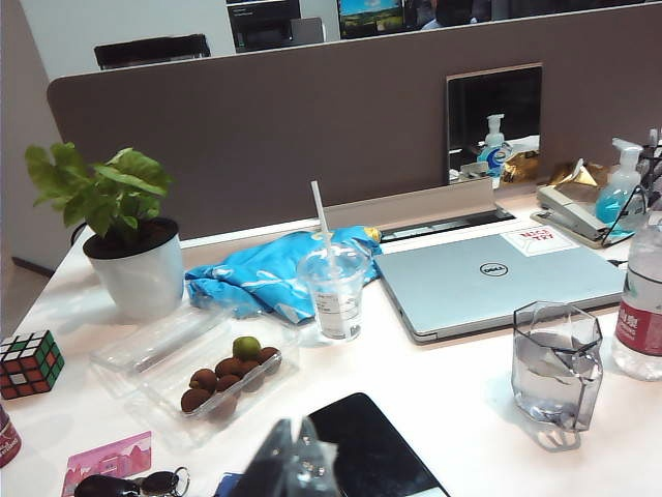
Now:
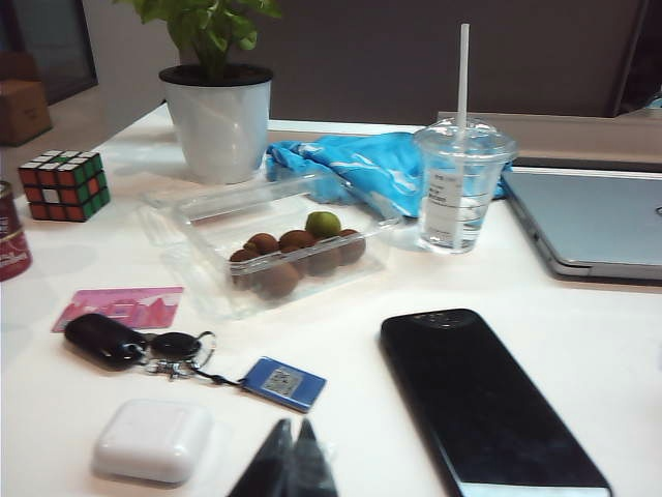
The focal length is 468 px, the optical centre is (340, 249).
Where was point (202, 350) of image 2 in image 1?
[180, 480]
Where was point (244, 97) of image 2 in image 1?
[161, 255]
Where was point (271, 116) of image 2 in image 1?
[180, 236]
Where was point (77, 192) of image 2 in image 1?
[40, 370]
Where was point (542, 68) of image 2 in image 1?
[388, 159]
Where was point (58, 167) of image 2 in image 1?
[20, 354]
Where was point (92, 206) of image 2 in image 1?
[53, 375]
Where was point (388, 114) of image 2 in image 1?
[279, 215]
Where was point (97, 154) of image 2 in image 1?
[47, 331]
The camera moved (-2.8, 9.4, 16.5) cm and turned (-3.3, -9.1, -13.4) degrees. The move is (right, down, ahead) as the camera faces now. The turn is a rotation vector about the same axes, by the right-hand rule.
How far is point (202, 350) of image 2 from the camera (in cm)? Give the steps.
Match in image 1: (180, 480)
Lens distortion: small
Corrected for the turn = (180, 480) rotated by (3.3, 9.1, 13.4) degrees = (219, 406)
Shift in y = 406 − 350 = 56 px
Pixels from centre = 406 − 249 = 157 px
Depth = (focal length × move down − pixels from centre × move ahead) / shift = (468 × 9.4 − 157 × 16.5) / 56 = (4399.2 − 2590.5) / 56 = 1808.7 / 56 = 32.3 cm
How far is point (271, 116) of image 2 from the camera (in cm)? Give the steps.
Match in image 1: (180, 236)
Lens distortion: small
Corrected for the turn = (180, 236) rotated by (3.3, 9.1, 13.4) degrees = (268, 183)
Shift in y = 183 − 116 = 67 px
Pixels from centre = 183 − 249 = -66 px
Depth = (focal length × move down − pixels from centre × move ahead) / shift = (468 × 9.4 − (-66) × 16.5) / 67 = (4399.2 − (-1089)) / 67 = 5488.2 / 67 = 81.9 cm
